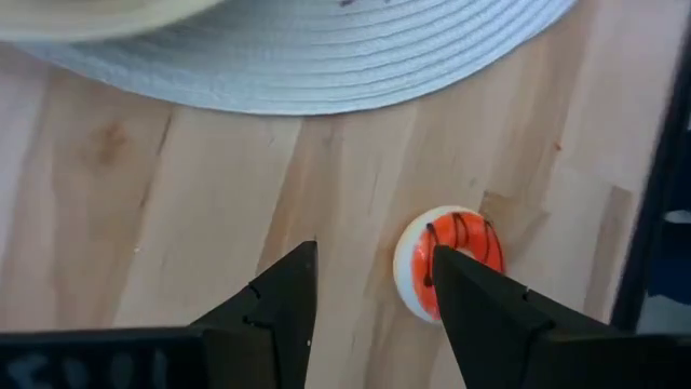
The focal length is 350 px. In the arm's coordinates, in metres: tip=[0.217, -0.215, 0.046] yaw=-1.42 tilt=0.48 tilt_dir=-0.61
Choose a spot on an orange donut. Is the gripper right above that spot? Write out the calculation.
Orange donut: at (444, 230)
Where the gripper would land: (338, 242)
Offset right in the picture ~ 0.039 m
Offset up in the picture ~ 0.006 m
Picture right, in the arm's axes = (cos(yaw), sin(yaw)) = (cos(-1.42), sin(-1.42)) = (0.150, -0.989)
Picture up, in the arm's axes = (-sin(yaw), cos(yaw)) = (0.989, 0.150)
Move = offset right * picture right + offset up * picture up = 0.039 * (0.150, -0.989) + 0.006 * (0.989, 0.150) = (0.012, -0.038) m
Goal = tip + move = (0.217, -0.215) + (0.012, -0.038) = (0.229, -0.253) m
Distance to move = sqrt(0.012**2 + (-0.038)**2) = 0.040 m
Lined up (within 0.02 m)? 0.040 >= 0.02, so no
